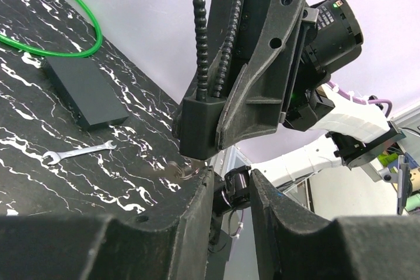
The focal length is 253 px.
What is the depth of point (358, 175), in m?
2.993
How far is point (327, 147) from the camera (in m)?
0.532
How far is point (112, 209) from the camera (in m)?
0.452
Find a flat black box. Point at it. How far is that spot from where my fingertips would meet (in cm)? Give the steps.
Where the fingertips would meet: at (229, 172), depth: about 14.9 cm
Flat black box: at (87, 94), depth: about 50.8 cm
Ahead = object depth - fingertip depth = 50.8 - 14.9 = 35.9 cm
Right of the fingertips: about -29.4 cm
Down from the fingertips: about -11.6 cm
Distance = sqrt(ahead^2 + right^2 + down^2) = sqrt(35.9^2 + (-29.4)^2 + (-11.6)^2) = 47.8 cm
